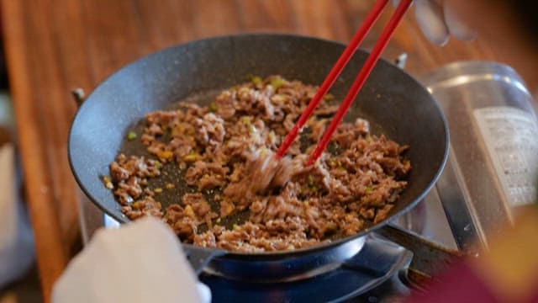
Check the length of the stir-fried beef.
0.225 m.

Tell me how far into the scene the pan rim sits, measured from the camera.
0.669 m.

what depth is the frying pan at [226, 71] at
0.900 m.

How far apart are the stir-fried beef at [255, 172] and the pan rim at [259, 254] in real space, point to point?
0.121 m.

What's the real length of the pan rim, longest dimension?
0.240 m.

